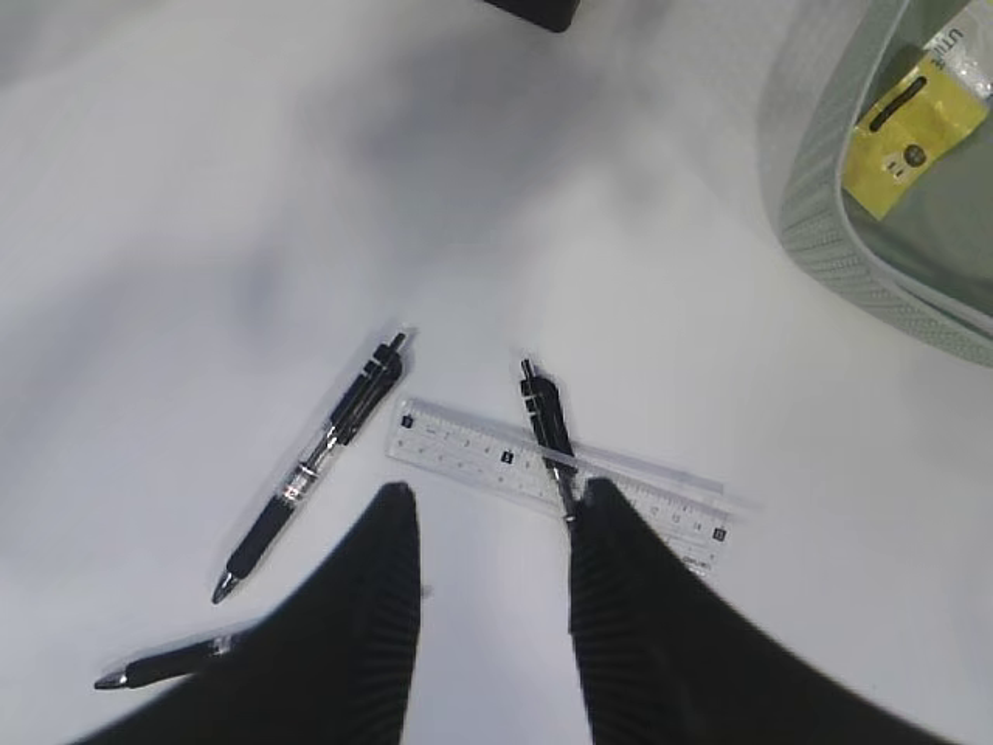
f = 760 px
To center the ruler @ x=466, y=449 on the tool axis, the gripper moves 0.3 inches left and 4.7 inches down.
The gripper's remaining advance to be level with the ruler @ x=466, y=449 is 8.0 inches.
